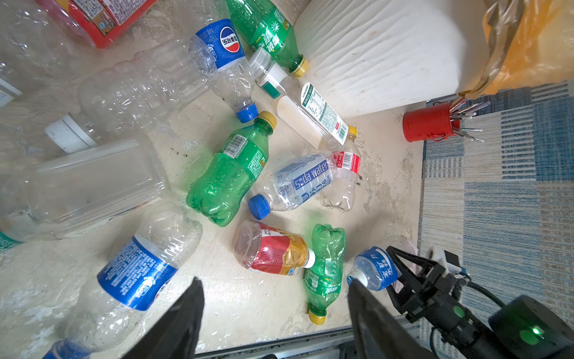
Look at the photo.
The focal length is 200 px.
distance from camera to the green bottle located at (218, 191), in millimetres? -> 229 millimetres
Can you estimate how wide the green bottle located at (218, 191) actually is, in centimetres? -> 5.7 centimetres
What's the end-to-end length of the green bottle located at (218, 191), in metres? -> 0.157 metres
